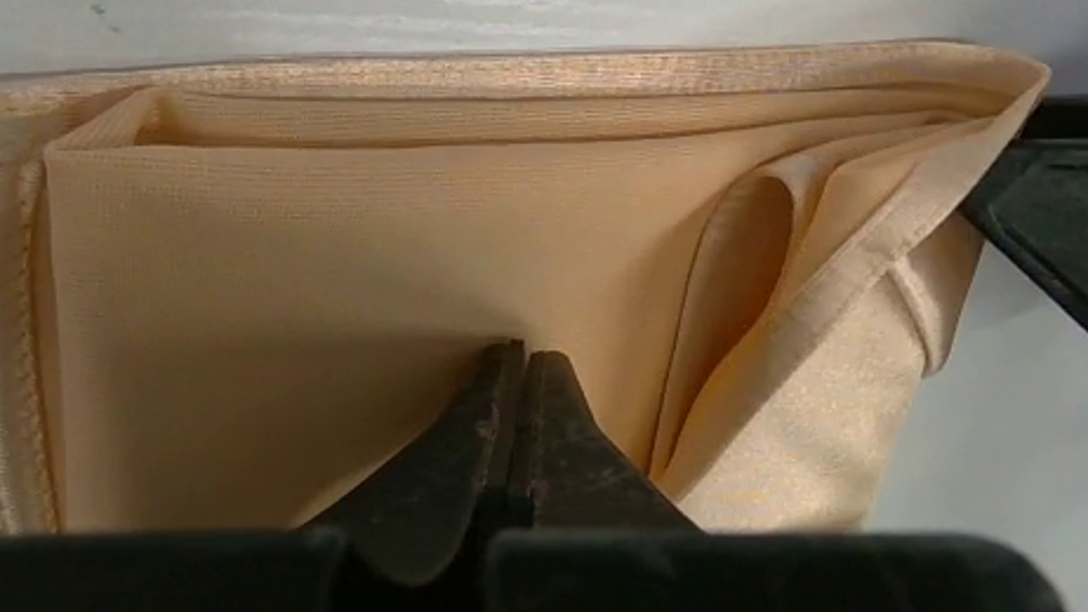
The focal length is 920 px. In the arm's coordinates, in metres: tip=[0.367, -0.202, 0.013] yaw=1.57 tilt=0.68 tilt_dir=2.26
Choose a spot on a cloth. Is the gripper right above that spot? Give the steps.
Cloth: at (239, 274)
Spot straight below the gripper: (517, 357)
Offset right in the image ≈ -0.041 m
Offset up in the image ≈ 0.028 m
Image right, in the arm's axes = (cos(yaw), sin(yaw)) = (cos(1.57), sin(1.57)) = (0.001, 1.000)
Image up, in the arm's axes = (-sin(yaw), cos(yaw)) = (-1.000, 0.001)
Move = offset right × image right + offset up × image up = -0.041 × (0.001, 1.000) + 0.028 × (-1.000, 0.001) = (-0.028, -0.041) m
Goal = tip + move = (0.367, -0.202) + (-0.028, -0.041) = (0.339, -0.243) m
Distance to move = √((-0.028)² + (-0.041)²) = 0.050 m
Lined up (within 0.02 m)? 0.050 ≥ 0.02, so no
